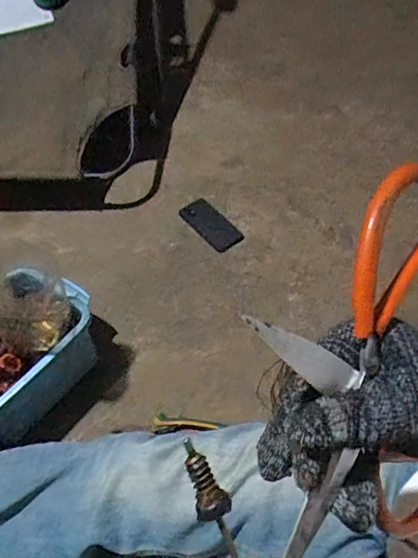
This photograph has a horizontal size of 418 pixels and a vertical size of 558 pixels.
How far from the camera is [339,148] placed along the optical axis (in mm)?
1221

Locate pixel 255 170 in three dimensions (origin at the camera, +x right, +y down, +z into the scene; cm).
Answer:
(11.8, -26.2, 116.9)

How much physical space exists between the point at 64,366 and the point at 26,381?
0.13 metres

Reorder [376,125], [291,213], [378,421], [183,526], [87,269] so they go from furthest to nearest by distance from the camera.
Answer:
[376,125]
[291,213]
[87,269]
[183,526]
[378,421]

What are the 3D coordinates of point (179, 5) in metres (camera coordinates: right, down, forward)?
(-0.075, -0.752, 1.370)

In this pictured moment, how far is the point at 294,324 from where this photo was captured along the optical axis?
36.88 inches

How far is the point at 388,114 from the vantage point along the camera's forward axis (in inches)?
49.18

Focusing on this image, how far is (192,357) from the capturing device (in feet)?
2.97

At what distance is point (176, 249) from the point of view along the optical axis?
1039 mm

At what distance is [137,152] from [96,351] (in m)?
0.51

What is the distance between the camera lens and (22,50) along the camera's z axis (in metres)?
1.05

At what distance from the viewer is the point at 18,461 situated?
0.60 metres

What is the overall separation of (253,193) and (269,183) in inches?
2.24

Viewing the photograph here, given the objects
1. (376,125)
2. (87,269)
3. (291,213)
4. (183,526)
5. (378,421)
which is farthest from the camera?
(376,125)

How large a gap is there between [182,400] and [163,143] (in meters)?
0.63

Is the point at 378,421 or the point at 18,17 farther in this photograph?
the point at 18,17

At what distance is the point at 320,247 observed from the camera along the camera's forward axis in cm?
106.1

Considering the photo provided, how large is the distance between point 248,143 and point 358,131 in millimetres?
292

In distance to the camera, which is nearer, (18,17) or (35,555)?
(35,555)

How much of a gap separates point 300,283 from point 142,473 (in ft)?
1.96

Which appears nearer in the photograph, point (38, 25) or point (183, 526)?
point (183, 526)

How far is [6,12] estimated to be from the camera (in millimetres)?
1013

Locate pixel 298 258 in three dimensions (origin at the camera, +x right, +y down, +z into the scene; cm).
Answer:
(19.9, -4.4, 103.8)
